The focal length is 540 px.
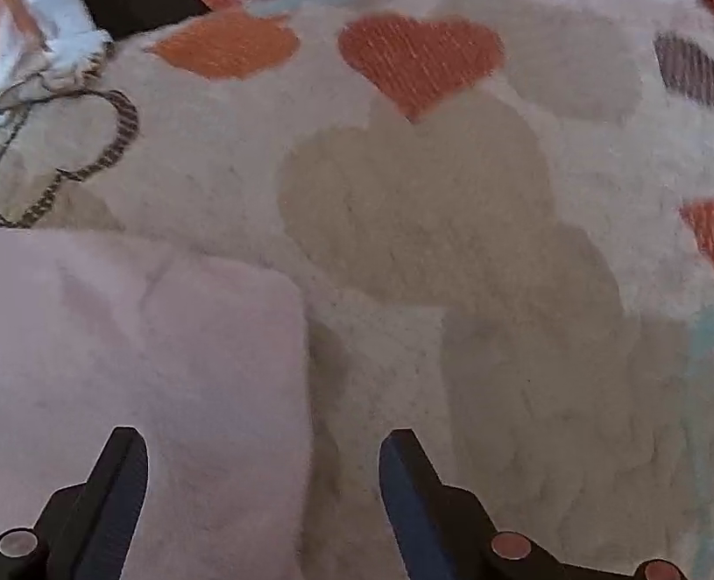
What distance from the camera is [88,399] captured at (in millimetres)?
150

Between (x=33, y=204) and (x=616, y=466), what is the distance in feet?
0.92

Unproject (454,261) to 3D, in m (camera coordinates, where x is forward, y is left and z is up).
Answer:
(0.199, -0.036, 0.011)

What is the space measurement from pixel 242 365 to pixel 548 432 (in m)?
0.10

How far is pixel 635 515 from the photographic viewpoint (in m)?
0.15

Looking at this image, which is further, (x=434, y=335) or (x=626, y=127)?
(x=626, y=127)

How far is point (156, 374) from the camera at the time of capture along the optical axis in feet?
0.51

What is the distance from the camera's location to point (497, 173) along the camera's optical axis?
0.710ft

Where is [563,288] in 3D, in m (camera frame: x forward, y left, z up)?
(0.190, -0.077, 0.001)

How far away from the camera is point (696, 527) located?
14.0 cm

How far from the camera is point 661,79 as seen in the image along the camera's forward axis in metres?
0.24

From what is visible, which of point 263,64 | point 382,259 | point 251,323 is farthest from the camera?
point 263,64

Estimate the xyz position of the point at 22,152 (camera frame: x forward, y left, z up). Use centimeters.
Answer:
(26.0, 19.0, 8.2)

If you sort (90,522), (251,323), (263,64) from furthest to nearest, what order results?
(263,64) → (251,323) → (90,522)

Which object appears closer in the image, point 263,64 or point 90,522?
point 90,522

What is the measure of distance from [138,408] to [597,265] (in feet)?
0.56

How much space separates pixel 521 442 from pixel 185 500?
10.4 centimetres

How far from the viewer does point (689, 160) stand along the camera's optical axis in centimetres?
21.6

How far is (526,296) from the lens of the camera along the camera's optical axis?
7.46 inches

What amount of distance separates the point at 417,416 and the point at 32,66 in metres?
0.32

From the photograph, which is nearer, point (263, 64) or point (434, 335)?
point (434, 335)

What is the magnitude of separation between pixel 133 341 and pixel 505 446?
0.12 meters

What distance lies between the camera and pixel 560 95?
23.9cm
